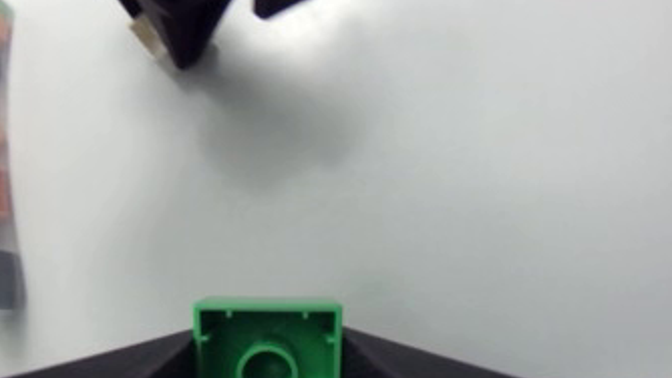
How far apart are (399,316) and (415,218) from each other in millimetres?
42

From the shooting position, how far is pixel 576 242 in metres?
0.184

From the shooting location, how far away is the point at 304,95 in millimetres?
210

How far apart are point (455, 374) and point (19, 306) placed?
9.15 inches

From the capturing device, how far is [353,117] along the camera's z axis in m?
0.205

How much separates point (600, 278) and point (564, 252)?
0.074ft

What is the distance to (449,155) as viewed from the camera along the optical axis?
0.197 meters

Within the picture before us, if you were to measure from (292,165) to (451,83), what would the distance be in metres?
0.084

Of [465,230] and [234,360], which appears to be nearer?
[234,360]

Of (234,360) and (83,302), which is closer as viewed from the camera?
(234,360)

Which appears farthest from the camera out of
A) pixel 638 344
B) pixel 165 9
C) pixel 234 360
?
pixel 638 344

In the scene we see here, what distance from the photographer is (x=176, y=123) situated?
0.213 m

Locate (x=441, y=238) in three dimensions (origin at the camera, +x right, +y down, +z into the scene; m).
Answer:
(0.045, 0.020, 0.189)

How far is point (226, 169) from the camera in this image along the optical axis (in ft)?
0.670

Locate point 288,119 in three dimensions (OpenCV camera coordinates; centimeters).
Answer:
(-2.1, -3.2, 20.8)

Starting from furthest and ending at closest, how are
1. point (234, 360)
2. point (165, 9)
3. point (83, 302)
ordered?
point (83, 302)
point (165, 9)
point (234, 360)

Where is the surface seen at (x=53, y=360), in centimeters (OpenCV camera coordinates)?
(-14.3, 8.8, 18.9)

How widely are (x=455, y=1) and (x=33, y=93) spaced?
0.811ft

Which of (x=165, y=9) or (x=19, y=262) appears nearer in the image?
(x=165, y=9)

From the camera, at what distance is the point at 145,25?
0.667ft

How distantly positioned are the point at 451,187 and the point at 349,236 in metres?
0.049

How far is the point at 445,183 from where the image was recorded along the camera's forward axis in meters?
0.195

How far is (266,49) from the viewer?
218 millimetres
